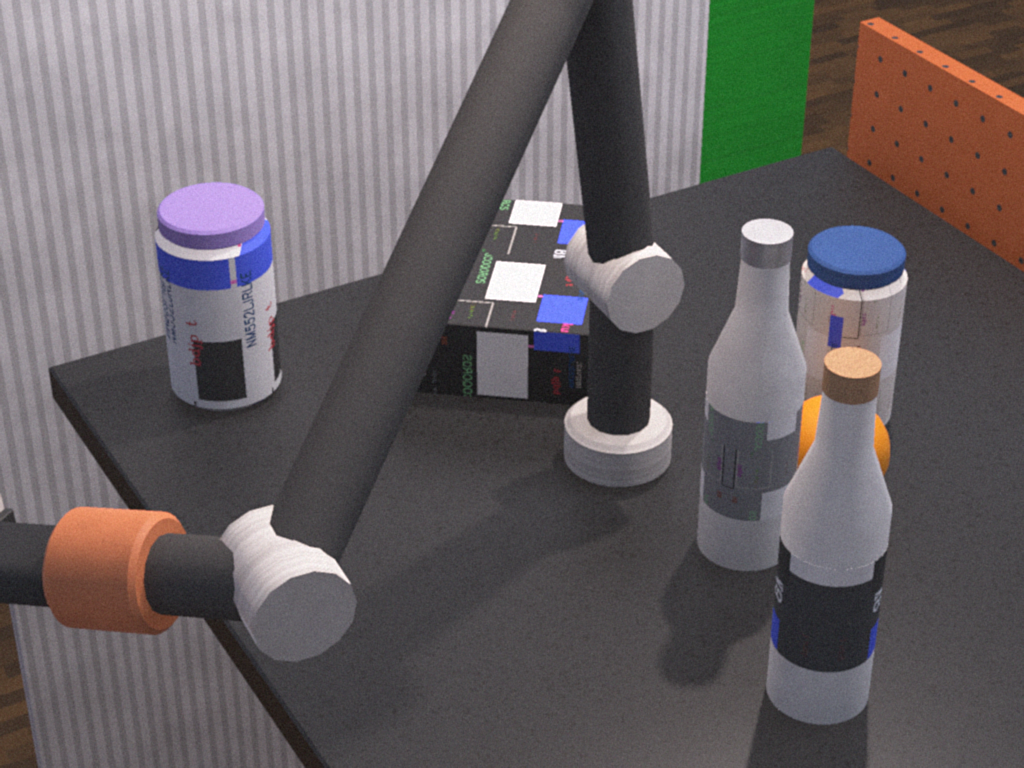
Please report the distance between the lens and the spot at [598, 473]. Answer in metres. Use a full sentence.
The spot at [598, 473] sits 1.36 meters from the camera.
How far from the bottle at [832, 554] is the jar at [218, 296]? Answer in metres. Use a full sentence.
The Euclidean distance from the jar at [218, 296] to the bottle at [832, 554] measures 0.49 meters.
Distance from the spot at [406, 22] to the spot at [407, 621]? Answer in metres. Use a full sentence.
The 3D distance between the spot at [407, 621] and the spot at [406, 22] comes to 0.68 meters.
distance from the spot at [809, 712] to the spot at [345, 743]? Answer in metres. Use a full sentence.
The segment joining the spot at [809, 712] and the spot at [345, 743] has a length of 0.27 meters.
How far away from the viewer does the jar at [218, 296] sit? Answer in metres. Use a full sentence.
The jar at [218, 296] is at a depth of 1.39 meters.
